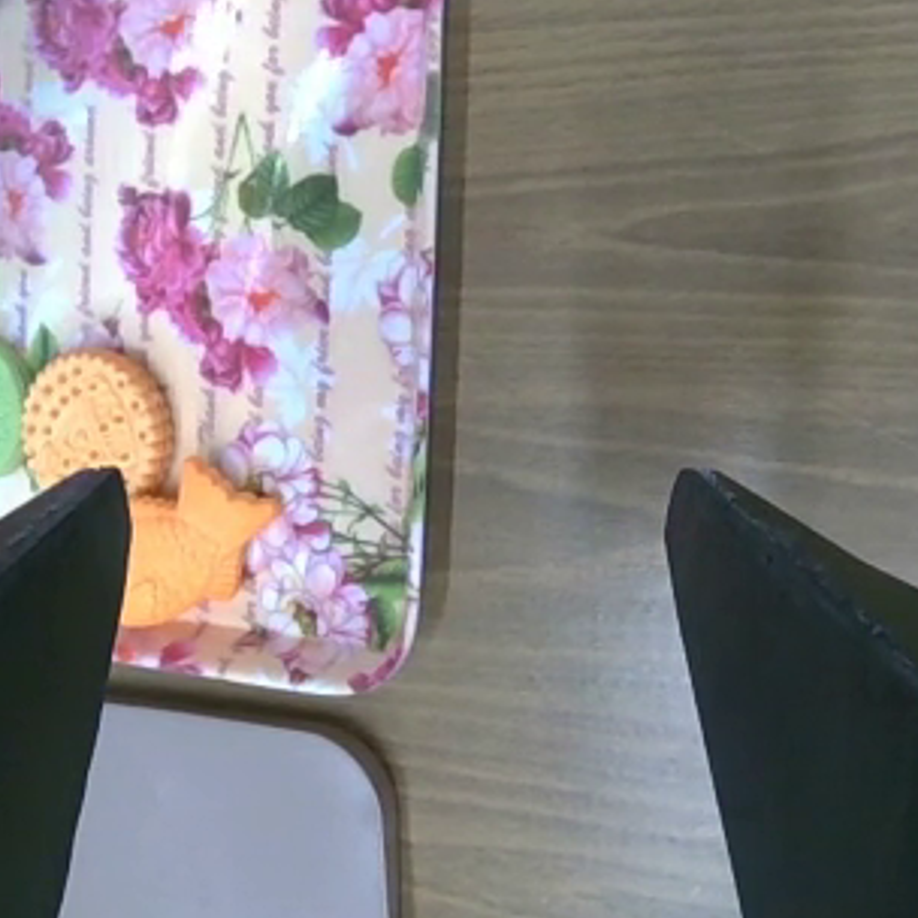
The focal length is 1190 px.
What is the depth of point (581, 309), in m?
0.294
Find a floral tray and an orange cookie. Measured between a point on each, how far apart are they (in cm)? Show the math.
Floral tray: pixel (167, 164), depth ≈ 33.3 cm
Orange cookie: pixel (185, 542), depth ≈ 32.0 cm
Gap across the image ≈ 10.5 cm
Depth gap = 33.3 - 32.0 = 1.3 cm
Distance = sqrt(gap across the image^2 + depth gap^2) = sqrt(10.5^2 + 1.3^2) = 10.6 cm
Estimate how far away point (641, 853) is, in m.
0.295
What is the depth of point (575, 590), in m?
0.298
